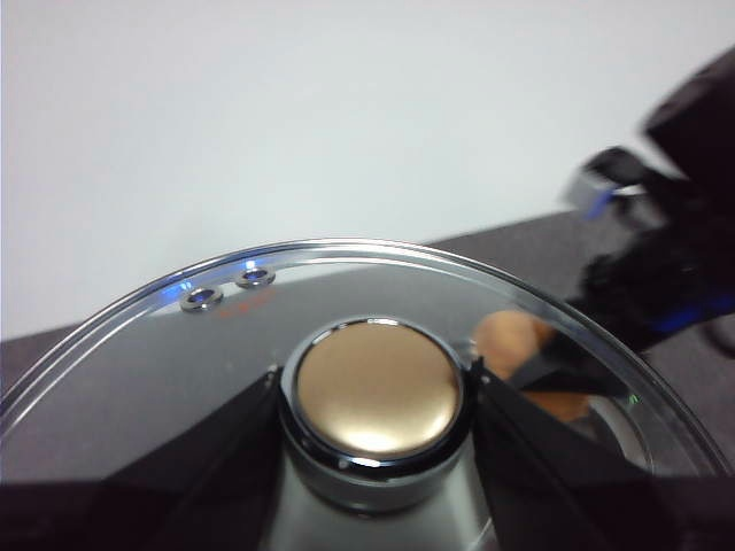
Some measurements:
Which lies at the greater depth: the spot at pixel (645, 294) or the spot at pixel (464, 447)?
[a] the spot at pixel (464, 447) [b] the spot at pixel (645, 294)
[b]

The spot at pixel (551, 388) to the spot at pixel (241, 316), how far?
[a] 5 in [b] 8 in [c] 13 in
[a]

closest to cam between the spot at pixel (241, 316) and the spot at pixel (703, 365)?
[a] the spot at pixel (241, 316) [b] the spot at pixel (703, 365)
[a]

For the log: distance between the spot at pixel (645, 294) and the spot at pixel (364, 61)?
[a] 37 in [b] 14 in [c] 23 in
[c]

